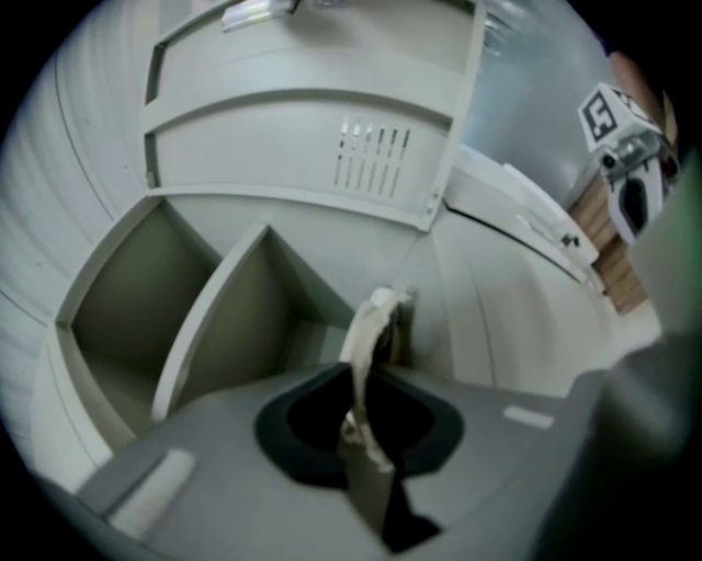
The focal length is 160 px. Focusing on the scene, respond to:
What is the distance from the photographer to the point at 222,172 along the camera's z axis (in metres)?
0.144

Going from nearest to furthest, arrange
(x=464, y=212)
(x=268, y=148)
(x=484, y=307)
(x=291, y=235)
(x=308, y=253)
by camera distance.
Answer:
(x=484, y=307) → (x=268, y=148) → (x=464, y=212) → (x=291, y=235) → (x=308, y=253)

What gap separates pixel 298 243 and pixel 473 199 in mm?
272

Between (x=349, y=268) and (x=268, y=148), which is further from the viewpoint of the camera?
(x=349, y=268)

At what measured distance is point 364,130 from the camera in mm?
113

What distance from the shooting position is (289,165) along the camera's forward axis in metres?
0.140

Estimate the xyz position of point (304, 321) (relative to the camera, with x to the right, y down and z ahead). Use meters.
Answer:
(-0.148, 0.125, 0.493)

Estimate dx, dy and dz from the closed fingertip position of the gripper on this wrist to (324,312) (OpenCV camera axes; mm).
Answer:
(-81, 29, 310)

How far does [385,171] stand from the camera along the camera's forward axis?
0.135 meters

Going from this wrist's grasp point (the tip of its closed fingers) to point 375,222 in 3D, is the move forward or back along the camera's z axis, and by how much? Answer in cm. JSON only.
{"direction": "forward", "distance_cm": 7.0}

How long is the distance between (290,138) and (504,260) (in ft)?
0.813

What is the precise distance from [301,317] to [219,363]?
334 millimetres

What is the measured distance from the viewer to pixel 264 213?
0.189 meters

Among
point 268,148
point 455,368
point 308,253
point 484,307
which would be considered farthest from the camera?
point 308,253

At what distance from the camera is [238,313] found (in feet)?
0.602

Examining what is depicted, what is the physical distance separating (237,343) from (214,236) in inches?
7.65

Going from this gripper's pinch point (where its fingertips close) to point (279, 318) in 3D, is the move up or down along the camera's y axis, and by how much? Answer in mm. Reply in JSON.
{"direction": "down", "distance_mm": 30}

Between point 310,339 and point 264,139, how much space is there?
47.2cm

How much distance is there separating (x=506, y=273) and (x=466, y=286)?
0.068m

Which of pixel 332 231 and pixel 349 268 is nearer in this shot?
pixel 332 231

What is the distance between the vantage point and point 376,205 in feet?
0.468

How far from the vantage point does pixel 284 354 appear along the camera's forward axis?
1.406 feet

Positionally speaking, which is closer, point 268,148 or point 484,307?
point 484,307

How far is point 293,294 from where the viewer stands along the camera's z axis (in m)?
0.361

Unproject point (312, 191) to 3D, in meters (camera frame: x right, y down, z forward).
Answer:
(-0.038, -0.086, 0.143)

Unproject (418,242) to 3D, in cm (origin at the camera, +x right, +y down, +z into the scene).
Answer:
(7.5, -4.4, 17.7)

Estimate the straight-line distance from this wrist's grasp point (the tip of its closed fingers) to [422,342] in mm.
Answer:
48
